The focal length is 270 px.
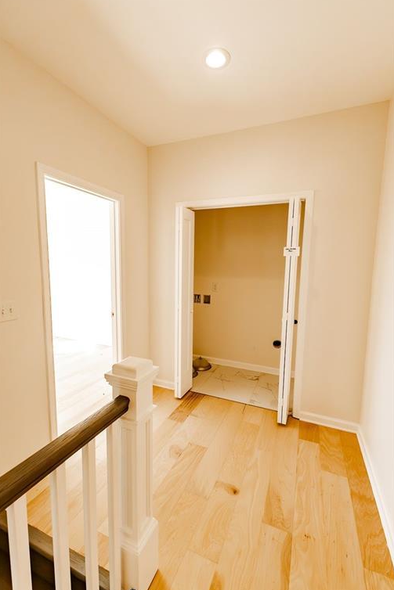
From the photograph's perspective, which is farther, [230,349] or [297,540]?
[230,349]

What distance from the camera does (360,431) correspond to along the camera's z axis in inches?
91.1

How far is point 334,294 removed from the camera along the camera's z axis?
238 centimetres

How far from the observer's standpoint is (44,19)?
142 centimetres

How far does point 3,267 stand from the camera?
1.60 meters

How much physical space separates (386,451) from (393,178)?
1.81 m

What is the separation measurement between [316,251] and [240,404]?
173 cm

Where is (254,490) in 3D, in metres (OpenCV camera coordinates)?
(0.38, 1.30, 1.77)

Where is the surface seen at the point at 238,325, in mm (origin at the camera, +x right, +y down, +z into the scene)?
(598, 433, 3833)

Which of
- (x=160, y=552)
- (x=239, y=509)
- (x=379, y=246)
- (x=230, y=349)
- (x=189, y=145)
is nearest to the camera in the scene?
(x=160, y=552)

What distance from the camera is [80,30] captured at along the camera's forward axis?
1.49m

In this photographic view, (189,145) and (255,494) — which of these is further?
(189,145)

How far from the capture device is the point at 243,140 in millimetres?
2567

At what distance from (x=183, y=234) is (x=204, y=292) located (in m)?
1.39

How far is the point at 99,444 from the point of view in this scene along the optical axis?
227 centimetres

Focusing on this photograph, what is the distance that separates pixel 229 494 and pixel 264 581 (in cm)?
48

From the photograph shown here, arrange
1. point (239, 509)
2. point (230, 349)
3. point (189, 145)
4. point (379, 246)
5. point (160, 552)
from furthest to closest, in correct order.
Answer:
point (230, 349) > point (189, 145) > point (379, 246) > point (239, 509) > point (160, 552)

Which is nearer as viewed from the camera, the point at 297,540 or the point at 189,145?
the point at 297,540

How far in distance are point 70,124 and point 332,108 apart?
211cm

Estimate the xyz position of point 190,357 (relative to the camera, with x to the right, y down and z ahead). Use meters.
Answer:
(-0.07, 0.73, 3.14)

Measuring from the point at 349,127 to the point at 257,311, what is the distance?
2.24 metres

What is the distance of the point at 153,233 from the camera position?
3075mm

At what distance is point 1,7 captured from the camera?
1.35 m
